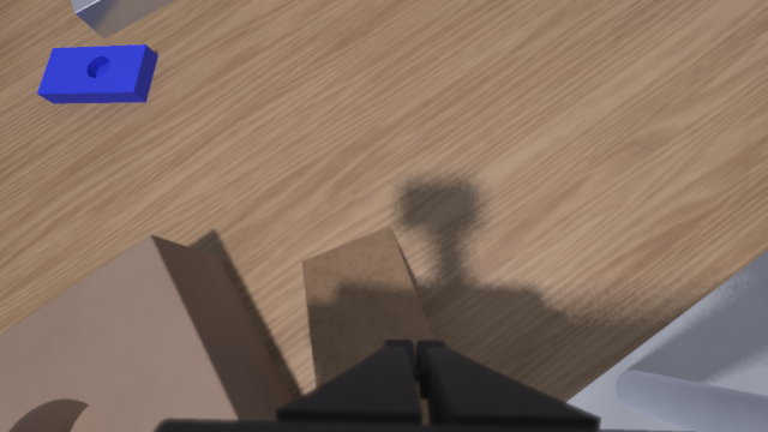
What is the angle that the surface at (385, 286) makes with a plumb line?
59 deg.
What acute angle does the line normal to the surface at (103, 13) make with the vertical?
90 deg.
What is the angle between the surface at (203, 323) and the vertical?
0 deg.
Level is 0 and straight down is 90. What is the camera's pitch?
72 deg.
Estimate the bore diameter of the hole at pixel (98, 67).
14 mm.
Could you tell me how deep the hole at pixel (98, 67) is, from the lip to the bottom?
6 mm.
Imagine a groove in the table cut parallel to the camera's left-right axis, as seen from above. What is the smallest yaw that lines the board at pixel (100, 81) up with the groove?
4 deg.
